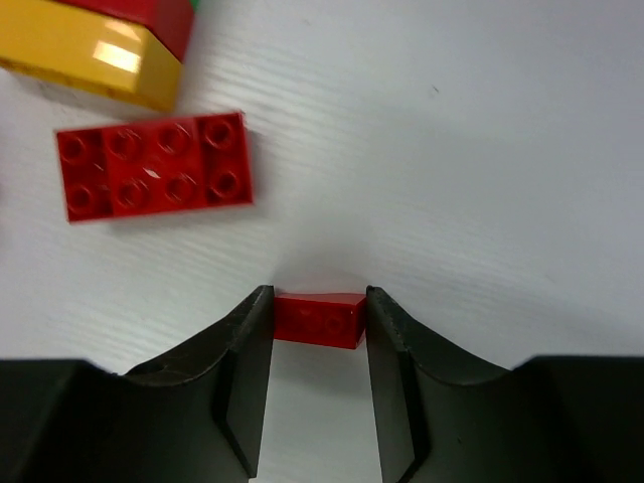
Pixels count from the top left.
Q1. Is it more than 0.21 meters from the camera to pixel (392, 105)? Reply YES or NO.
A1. NO

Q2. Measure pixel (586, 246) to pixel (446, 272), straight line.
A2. about 0.055 meters

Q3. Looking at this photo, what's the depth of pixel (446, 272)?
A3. about 0.151 meters

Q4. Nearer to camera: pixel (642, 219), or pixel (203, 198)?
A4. pixel (203, 198)

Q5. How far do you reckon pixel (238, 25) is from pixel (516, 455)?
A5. about 0.153 meters

